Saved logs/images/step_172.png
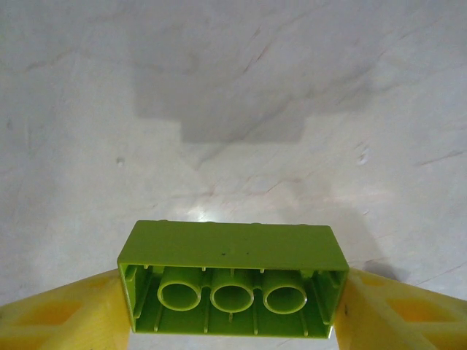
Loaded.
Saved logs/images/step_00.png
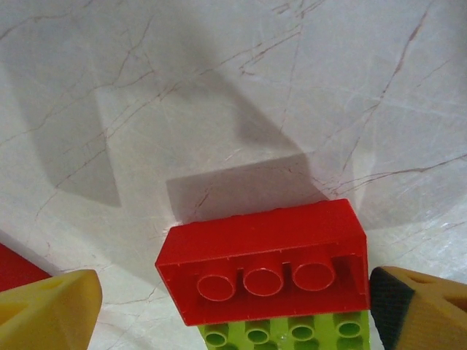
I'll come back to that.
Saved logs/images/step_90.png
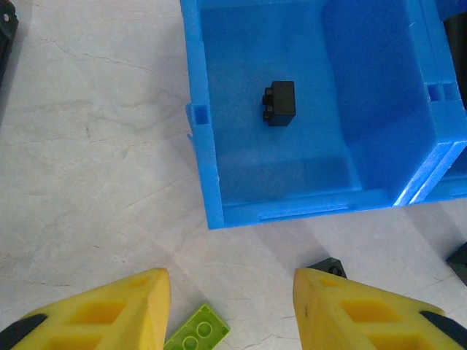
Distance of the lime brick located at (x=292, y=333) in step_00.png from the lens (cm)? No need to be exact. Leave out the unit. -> 10
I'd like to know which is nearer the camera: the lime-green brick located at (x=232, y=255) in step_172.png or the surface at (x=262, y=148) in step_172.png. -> lime-green brick located at (x=232, y=255) in step_172.png
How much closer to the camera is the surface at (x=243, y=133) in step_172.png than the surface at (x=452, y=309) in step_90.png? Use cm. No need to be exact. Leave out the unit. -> 11
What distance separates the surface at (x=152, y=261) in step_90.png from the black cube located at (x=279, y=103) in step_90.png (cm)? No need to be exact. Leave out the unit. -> 18
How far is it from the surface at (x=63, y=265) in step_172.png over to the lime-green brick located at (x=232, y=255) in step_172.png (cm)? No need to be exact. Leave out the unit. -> 15
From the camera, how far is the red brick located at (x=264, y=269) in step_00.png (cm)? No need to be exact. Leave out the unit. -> 9
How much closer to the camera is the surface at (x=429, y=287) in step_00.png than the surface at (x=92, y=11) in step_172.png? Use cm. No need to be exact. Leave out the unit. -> 6
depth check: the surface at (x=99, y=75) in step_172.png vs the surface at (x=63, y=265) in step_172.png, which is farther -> surface at (x=63, y=265) in step_172.png
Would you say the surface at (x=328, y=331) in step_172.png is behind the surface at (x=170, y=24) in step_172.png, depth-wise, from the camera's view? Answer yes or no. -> no
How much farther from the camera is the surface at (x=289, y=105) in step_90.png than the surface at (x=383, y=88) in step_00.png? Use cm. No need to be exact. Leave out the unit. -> 17
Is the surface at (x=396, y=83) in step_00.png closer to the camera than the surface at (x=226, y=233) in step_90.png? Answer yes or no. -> yes
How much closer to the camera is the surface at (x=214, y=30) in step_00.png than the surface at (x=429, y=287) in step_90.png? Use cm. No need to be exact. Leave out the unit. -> 19
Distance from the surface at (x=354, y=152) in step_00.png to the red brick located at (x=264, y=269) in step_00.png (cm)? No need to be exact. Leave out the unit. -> 5
